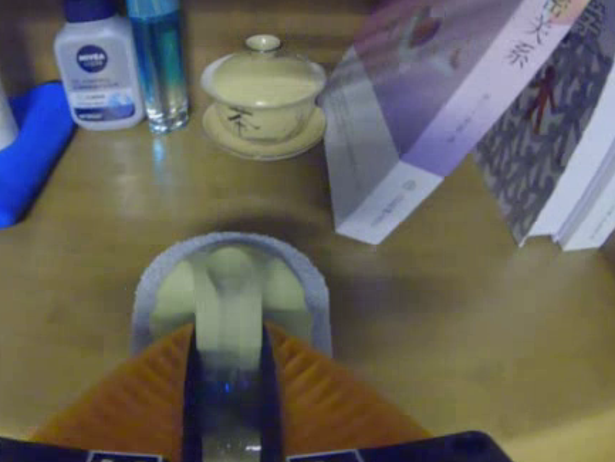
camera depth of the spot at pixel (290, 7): 290 millimeters
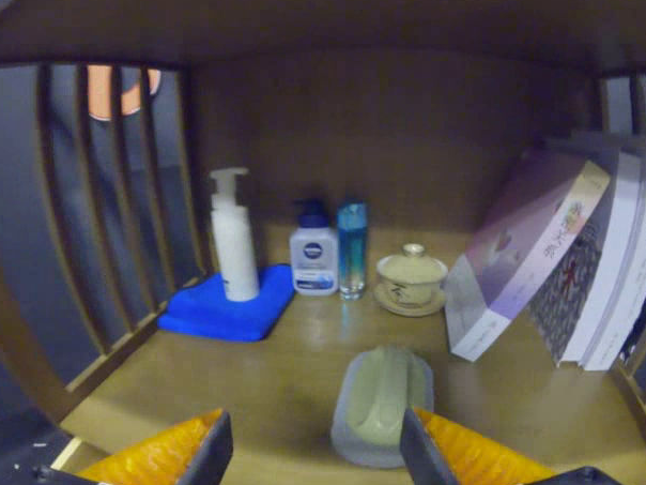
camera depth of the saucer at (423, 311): 375 millimeters
